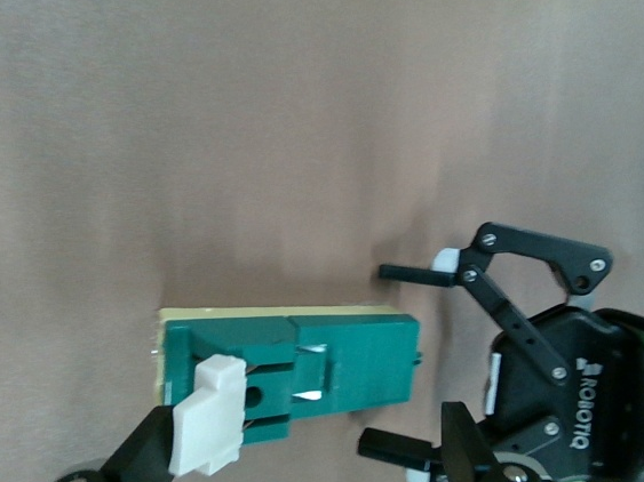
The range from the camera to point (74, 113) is 0.171 m.
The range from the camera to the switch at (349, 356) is 0.201 m.
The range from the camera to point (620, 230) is 0.324 m.
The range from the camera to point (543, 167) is 0.280 m.
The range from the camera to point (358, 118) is 0.221 m.
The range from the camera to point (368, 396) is 0.209 m.
